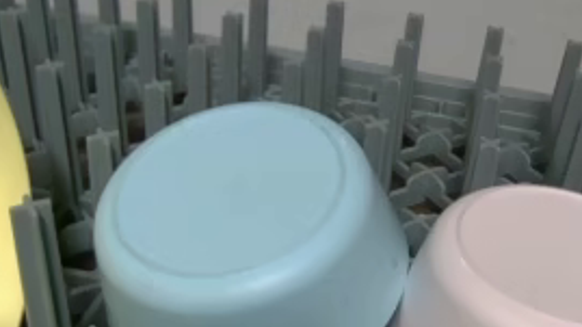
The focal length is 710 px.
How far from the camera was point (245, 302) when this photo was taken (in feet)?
0.731

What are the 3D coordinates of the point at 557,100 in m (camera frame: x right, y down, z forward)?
(0.179, -0.043, 0.454)

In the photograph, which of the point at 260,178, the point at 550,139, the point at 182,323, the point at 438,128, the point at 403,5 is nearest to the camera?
the point at 182,323

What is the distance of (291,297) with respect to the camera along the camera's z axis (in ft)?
0.735

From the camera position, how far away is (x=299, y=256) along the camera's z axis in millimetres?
227

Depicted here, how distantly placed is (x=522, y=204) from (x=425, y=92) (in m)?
0.267

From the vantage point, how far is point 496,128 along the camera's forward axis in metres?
0.466

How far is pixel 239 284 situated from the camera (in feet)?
0.734

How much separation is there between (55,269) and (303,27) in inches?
15.30

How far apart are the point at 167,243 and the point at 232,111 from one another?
2.61 inches

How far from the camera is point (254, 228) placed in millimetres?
238

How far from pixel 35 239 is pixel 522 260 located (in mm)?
168

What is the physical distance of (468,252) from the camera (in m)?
0.235

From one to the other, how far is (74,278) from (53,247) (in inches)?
3.13

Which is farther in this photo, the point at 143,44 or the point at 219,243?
the point at 143,44

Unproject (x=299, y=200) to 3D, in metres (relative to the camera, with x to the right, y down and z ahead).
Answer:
(0.004, 0.013, 0.244)

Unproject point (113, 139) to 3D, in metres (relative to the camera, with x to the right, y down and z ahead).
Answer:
(-0.071, -0.010, 0.303)

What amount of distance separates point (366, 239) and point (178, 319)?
0.066 m

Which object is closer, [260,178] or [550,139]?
[260,178]

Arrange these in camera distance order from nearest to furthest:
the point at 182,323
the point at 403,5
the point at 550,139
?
the point at 182,323, the point at 550,139, the point at 403,5

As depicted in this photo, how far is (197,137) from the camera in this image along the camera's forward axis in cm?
27.4

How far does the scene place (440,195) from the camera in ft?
1.356
